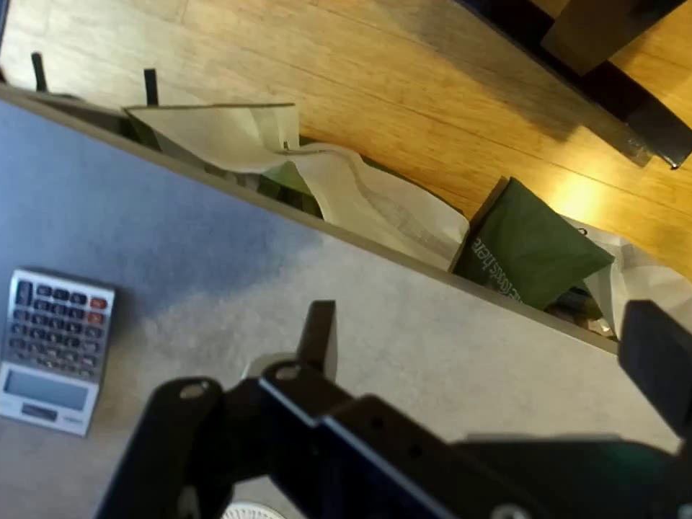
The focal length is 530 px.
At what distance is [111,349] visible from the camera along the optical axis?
1.719 ft

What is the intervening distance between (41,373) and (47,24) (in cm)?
103.9

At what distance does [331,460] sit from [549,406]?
0.42m

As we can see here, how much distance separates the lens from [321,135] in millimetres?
1201

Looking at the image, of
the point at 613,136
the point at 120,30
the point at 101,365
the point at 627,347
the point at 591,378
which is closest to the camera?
the point at 627,347

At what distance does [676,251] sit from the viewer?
3.672ft

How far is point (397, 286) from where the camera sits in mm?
466

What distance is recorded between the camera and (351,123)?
3.890ft

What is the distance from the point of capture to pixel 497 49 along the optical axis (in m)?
1.11

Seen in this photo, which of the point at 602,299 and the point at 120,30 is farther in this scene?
the point at 120,30

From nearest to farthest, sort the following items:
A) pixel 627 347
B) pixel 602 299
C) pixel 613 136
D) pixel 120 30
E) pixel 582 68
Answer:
pixel 627 347 < pixel 602 299 < pixel 582 68 < pixel 613 136 < pixel 120 30

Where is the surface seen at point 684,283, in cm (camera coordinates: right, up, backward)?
(62.5, -4.5, -93.9)

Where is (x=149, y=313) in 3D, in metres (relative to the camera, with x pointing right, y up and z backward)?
(-0.184, -0.051, -0.511)

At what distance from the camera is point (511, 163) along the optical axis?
3.765 feet

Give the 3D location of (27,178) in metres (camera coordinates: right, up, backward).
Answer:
(-0.294, 0.075, -0.511)

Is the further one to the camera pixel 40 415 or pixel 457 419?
pixel 40 415

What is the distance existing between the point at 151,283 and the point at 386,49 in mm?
845

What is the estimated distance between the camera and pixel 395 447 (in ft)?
0.28

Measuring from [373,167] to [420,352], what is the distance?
2.310 ft

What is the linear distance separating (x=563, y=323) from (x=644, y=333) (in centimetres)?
35.1

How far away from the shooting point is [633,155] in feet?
3.59

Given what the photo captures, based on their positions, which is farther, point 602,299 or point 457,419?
point 602,299

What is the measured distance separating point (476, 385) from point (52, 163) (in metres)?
0.44
